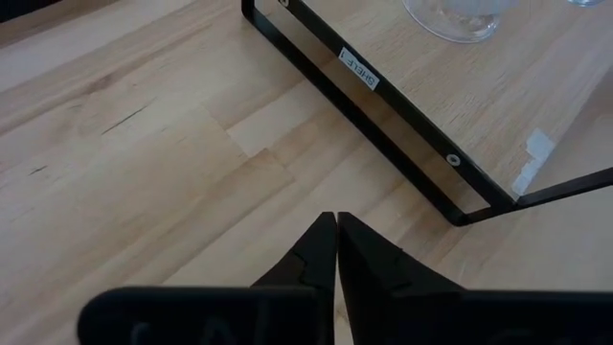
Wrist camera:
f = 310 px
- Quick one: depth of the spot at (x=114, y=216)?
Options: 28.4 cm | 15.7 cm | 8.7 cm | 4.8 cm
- 15.7 cm
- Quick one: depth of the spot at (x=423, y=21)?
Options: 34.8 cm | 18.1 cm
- 18.1 cm
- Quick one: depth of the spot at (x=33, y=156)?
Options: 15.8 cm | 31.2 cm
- 15.8 cm
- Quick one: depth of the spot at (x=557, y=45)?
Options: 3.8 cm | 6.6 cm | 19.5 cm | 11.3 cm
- 19.5 cm
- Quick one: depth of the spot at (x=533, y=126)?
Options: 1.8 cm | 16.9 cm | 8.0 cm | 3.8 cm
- 16.9 cm
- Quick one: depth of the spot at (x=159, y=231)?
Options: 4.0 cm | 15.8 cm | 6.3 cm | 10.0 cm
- 15.8 cm
